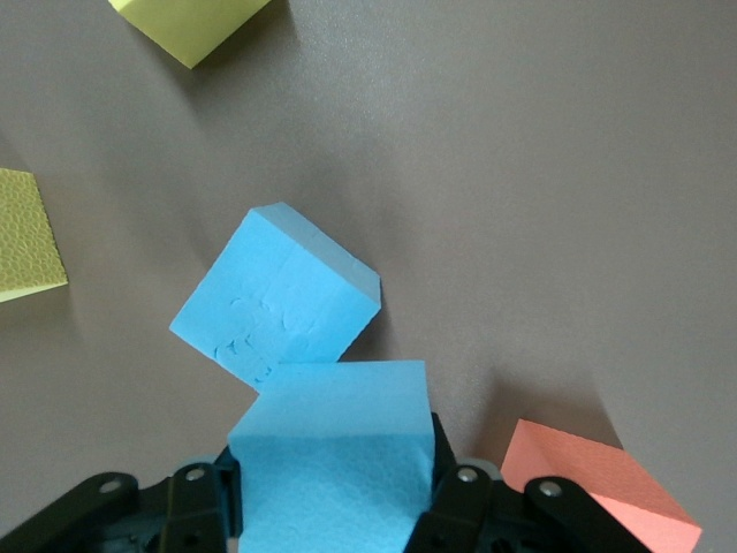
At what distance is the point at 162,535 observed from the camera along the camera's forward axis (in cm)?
8.6

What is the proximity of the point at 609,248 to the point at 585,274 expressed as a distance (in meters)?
0.018

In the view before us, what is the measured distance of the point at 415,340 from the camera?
9.23 inches

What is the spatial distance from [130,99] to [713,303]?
0.314 m

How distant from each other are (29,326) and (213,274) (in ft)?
0.486

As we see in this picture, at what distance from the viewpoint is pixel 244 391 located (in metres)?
0.242

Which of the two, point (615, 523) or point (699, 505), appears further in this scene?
point (699, 505)

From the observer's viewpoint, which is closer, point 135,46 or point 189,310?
point 189,310

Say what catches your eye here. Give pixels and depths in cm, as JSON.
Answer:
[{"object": "light blue block", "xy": [334, 461], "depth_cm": 11.9}]

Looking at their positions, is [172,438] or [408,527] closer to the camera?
[408,527]

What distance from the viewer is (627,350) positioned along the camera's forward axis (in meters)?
0.231

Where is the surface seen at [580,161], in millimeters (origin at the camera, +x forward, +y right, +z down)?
(220, 103, -59)

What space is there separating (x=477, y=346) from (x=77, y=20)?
0.260 metres

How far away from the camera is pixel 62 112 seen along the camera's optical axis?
8.91 inches

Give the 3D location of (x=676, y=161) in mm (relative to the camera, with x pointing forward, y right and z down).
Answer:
(218, 150, -59)

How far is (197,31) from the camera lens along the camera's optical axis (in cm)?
19.9

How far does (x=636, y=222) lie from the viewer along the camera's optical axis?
8.76 inches

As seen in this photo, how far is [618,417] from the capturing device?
0.773ft
